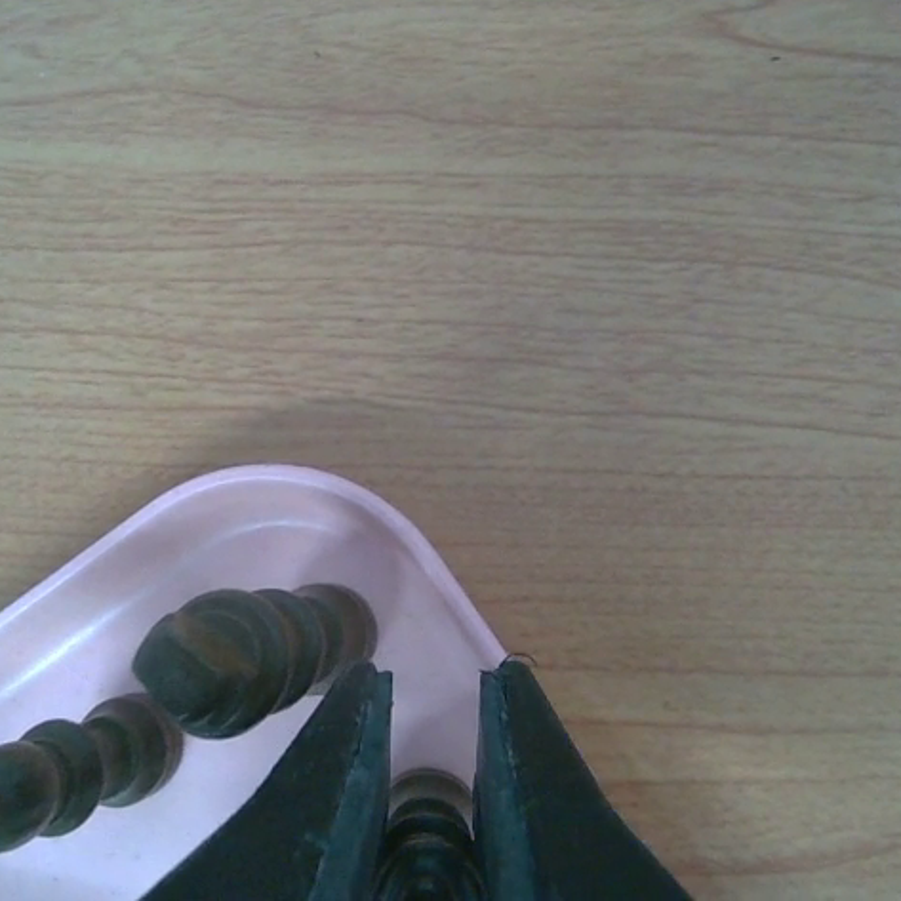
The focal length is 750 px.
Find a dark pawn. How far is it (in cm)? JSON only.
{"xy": [39, 785], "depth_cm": 9.3}
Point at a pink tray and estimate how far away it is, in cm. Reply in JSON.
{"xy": [246, 528], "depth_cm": 12.9}
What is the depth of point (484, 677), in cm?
8.8
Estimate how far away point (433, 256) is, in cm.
13.9
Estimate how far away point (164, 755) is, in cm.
12.1
